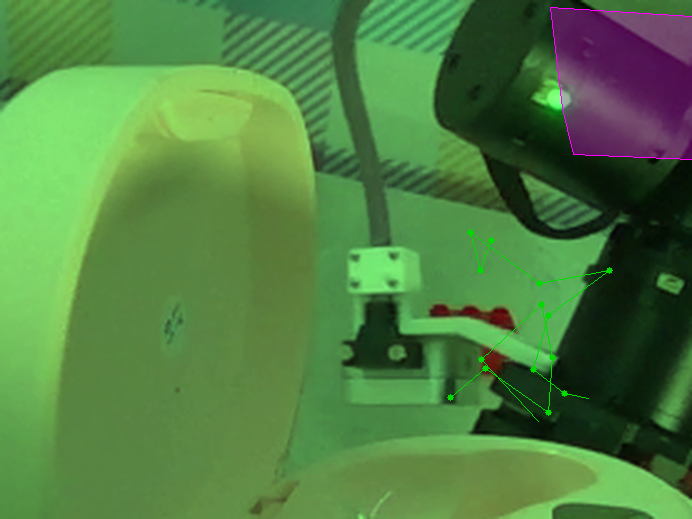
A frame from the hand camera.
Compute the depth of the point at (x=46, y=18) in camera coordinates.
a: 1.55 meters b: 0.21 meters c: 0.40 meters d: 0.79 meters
d: 0.79 meters

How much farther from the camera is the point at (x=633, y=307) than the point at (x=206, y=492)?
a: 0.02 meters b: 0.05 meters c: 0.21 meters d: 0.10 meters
c: 0.21 meters

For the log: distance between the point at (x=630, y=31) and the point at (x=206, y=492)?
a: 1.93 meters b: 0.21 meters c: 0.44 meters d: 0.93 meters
b: 0.21 meters

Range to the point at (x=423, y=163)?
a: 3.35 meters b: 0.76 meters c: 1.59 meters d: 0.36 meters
b: 0.76 meters

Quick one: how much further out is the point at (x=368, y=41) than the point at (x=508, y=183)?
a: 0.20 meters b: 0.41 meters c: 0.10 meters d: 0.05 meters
b: 0.41 meters

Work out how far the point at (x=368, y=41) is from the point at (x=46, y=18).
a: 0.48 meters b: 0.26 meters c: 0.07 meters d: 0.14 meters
b: 0.26 meters

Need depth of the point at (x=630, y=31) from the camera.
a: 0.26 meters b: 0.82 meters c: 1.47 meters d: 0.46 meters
a: 0.26 meters

